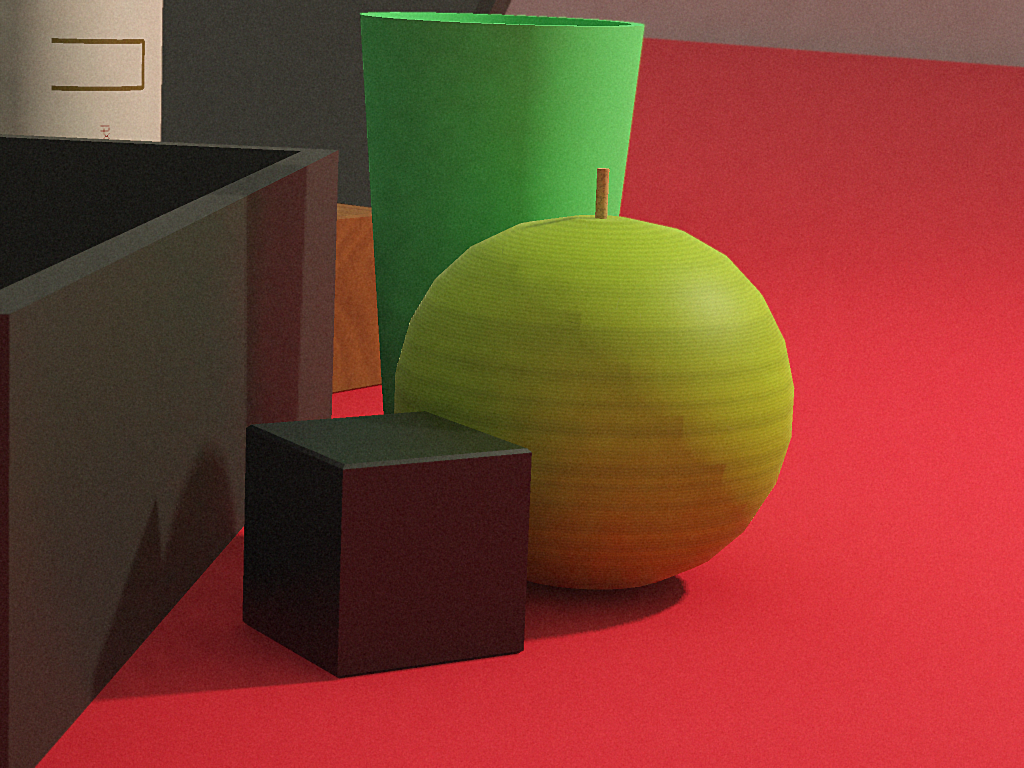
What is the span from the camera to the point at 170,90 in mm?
1141

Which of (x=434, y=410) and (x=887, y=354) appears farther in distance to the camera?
(x=887, y=354)

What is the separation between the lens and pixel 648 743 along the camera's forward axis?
1.360 ft

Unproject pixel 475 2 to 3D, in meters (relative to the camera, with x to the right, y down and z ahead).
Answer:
(-0.015, -0.160, 1.034)

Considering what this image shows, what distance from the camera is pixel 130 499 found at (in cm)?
44.5

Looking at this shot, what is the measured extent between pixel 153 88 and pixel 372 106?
0.596 feet

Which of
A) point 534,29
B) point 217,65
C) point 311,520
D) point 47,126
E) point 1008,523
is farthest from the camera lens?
point 217,65

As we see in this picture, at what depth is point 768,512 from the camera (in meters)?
0.588

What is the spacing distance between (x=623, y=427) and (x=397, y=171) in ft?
0.365

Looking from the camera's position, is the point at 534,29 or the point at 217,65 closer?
the point at 534,29

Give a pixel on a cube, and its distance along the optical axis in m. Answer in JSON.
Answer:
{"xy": [385, 541], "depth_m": 0.443}

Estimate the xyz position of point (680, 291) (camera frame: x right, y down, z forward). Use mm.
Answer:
(33, -18, 483)

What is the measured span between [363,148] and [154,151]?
1.266 ft

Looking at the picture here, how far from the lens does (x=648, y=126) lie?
5.933ft

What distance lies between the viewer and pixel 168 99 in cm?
113.8

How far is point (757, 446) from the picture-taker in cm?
48.8

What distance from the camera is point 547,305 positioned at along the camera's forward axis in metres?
0.478
